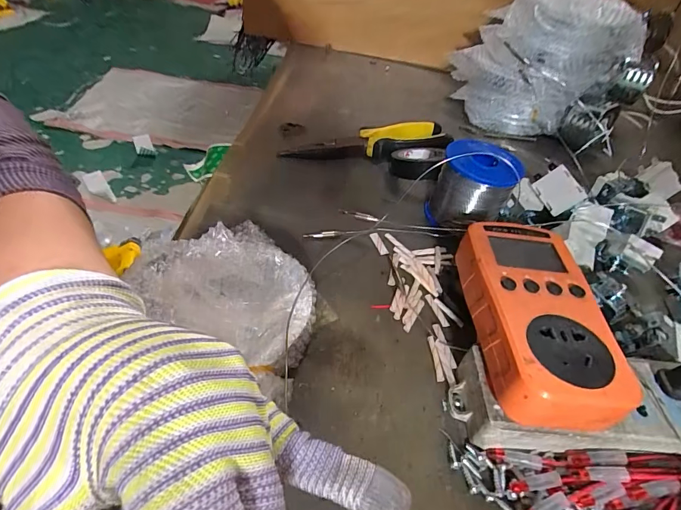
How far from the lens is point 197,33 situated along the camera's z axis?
223.8 cm

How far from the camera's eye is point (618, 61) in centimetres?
43.0

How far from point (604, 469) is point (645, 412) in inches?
1.67

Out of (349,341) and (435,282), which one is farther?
(435,282)

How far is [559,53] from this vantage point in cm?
43.3

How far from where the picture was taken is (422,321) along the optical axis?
0.279 metres

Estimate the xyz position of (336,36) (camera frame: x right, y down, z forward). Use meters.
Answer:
(-0.007, -0.374, 0.659)

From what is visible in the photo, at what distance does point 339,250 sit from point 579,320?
173 mm

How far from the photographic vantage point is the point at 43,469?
109 millimetres

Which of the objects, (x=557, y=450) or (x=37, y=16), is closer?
(x=557, y=450)

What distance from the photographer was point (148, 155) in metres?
1.578

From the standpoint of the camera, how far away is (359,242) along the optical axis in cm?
32.9

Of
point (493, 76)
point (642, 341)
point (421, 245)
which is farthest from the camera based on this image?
point (493, 76)

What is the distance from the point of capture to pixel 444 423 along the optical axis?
22.9 cm

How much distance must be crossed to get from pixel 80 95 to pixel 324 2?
1.655 metres

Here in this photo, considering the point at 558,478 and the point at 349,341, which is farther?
the point at 349,341

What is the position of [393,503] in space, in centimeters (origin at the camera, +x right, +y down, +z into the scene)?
(1.9, 8.8, 13.7)

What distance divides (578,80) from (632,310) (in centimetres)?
29.5

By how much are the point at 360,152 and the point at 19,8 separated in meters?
2.640

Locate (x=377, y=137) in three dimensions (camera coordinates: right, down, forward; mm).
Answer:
(40, -127, 418)

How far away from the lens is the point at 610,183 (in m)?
0.389

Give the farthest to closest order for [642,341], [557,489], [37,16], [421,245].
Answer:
[37,16] → [421,245] → [642,341] → [557,489]

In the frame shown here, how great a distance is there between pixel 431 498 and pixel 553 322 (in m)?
0.113
